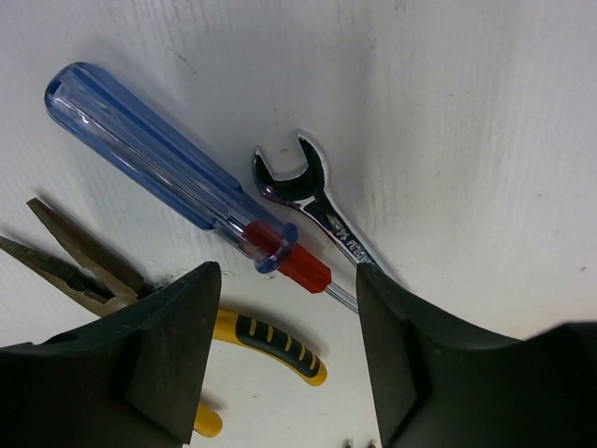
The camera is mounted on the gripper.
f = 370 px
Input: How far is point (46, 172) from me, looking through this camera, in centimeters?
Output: 13.9
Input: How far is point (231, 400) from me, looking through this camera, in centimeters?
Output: 22.1
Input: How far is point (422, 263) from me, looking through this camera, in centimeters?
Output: 17.5
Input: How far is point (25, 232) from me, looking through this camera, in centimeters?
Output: 15.2
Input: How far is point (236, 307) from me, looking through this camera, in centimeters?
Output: 18.2
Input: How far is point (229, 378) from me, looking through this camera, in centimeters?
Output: 21.0
